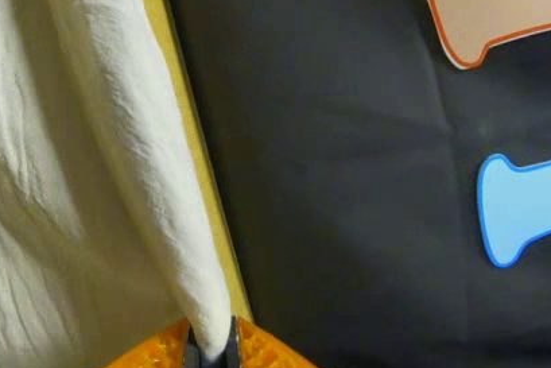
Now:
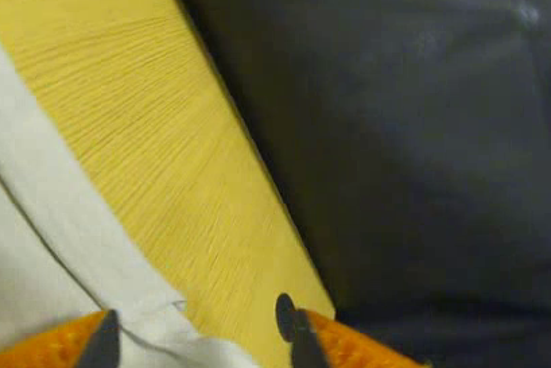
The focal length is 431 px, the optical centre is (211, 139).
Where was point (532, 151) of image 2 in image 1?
[446, 242]
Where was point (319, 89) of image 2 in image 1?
[277, 168]
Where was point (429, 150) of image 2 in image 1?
[356, 229]
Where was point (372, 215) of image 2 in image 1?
[303, 277]
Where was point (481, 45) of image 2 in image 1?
[412, 150]
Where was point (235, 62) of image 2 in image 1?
[219, 137]
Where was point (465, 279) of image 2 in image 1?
[378, 348]
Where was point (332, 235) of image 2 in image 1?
[268, 290]
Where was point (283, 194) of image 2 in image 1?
[236, 250]
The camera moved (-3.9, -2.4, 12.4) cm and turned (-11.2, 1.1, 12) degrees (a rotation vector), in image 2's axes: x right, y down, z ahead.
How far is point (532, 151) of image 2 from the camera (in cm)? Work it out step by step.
In image 1: (446, 242)
Lens distortion: too large to triangulate
Estimated depth: about 36.5 cm
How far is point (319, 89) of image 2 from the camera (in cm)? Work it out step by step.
In image 1: (277, 168)
Lens distortion: too large to triangulate
Estimated depth: about 43.4 cm
